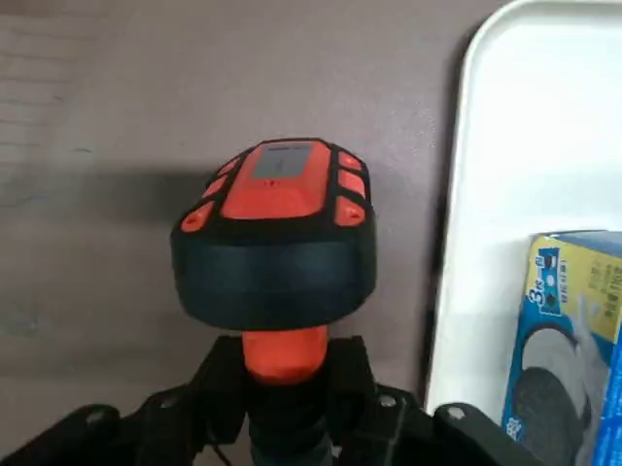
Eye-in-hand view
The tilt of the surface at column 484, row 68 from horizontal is 2 deg.
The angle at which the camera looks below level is 80 deg.
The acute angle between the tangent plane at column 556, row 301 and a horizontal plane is 84 deg.
